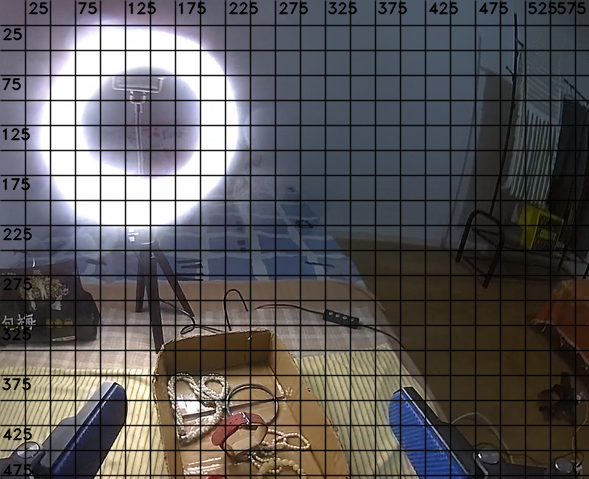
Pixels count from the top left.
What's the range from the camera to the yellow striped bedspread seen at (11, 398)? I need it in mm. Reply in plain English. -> The yellow striped bedspread seen at (11, 398) has a depth from the camera of 278 mm.
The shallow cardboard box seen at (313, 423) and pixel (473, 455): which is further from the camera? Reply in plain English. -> Of the shallow cardboard box seen at (313, 423) and pixel (473, 455), the one farther from the camera is the shallow cardboard box seen at (313, 423).
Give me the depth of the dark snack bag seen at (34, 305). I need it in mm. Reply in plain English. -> From where the picture was taken, the dark snack bag seen at (34, 305) is about 386 mm away.
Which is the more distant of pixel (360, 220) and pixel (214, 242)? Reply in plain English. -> Between pixel (360, 220) and pixel (214, 242), the one lying at greater depth is pixel (360, 220).
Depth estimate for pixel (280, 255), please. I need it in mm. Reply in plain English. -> From the lens, pixel (280, 255) is about 872 mm away.
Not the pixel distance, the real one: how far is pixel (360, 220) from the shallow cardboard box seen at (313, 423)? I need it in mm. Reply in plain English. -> The segment joining pixel (360, 220) and the shallow cardboard box seen at (313, 423) has a length of 1690 mm.
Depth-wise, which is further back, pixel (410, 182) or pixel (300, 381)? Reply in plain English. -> Comparing pixel (300, 381) and pixel (410, 182), the more distant object is pixel (410, 182).
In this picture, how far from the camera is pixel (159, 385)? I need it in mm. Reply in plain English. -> The photo places pixel (159, 385) at a depth of 334 mm.
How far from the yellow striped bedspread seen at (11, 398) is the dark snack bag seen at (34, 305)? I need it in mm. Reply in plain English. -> The distance from the dark snack bag seen at (34, 305) to the yellow striped bedspread seen at (11, 398) is 164 mm.
